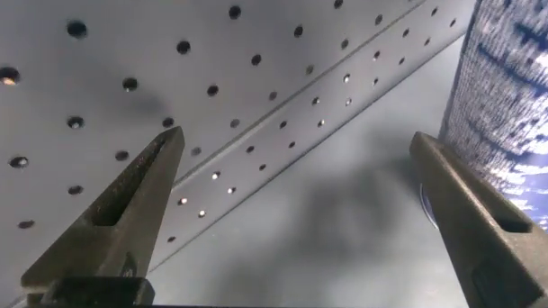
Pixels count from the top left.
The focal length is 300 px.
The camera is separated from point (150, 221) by 9.7 centimeters.
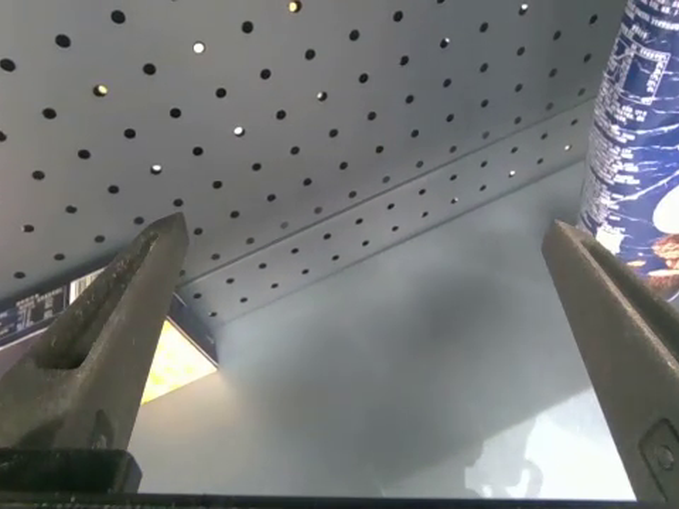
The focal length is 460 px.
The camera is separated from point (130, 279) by 9.6 centimeters.
